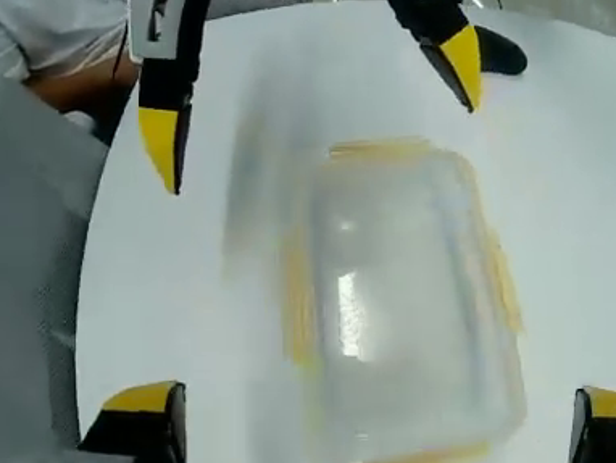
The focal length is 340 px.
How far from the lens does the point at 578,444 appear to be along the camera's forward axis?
0.206 feet

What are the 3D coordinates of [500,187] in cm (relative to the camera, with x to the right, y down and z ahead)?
(16.3, -3.8, 25.5)

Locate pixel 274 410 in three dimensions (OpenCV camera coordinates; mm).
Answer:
(-27, 122, 211)

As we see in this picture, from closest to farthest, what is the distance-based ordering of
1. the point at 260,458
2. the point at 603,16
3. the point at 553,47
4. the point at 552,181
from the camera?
1. the point at 260,458
2. the point at 552,181
3. the point at 553,47
4. the point at 603,16

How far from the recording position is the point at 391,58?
1.083 feet

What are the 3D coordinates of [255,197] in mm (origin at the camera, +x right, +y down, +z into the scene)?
(-44, -27, 278)

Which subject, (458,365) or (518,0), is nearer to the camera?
(458,365)

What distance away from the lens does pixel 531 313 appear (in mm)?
211

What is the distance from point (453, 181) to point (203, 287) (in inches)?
8.64

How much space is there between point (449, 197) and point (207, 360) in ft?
0.745

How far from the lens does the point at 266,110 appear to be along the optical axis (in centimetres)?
31.6

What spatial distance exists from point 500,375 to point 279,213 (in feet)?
0.681

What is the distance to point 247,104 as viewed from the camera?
323 millimetres

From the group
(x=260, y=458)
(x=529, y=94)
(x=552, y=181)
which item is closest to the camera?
(x=260, y=458)

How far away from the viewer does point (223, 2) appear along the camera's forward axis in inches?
26.01

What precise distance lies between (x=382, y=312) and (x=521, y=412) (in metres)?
0.131

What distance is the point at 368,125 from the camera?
294mm

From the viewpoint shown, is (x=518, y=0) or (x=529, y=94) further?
(x=518, y=0)

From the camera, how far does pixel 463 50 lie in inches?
5.24

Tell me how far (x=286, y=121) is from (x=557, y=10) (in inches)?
104.53

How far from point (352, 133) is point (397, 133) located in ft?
0.134

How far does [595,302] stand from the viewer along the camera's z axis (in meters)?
0.203
